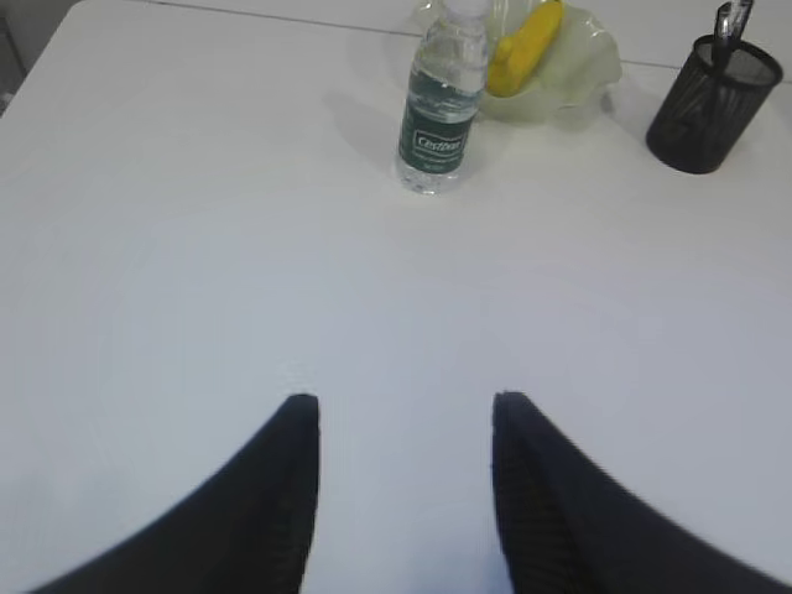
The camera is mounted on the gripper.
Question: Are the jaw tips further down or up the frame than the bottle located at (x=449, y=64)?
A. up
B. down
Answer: B. down

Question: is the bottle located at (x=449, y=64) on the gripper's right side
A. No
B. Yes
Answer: B. Yes

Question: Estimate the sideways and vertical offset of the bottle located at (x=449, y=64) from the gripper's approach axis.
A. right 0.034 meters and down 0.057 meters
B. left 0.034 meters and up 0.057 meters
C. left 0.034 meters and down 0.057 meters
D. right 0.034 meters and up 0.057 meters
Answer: D. right 0.034 meters and up 0.057 meters

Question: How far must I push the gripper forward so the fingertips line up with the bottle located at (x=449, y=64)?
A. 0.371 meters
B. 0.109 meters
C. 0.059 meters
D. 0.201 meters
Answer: A. 0.371 meters

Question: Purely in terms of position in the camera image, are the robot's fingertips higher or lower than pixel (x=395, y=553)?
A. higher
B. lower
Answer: A. higher

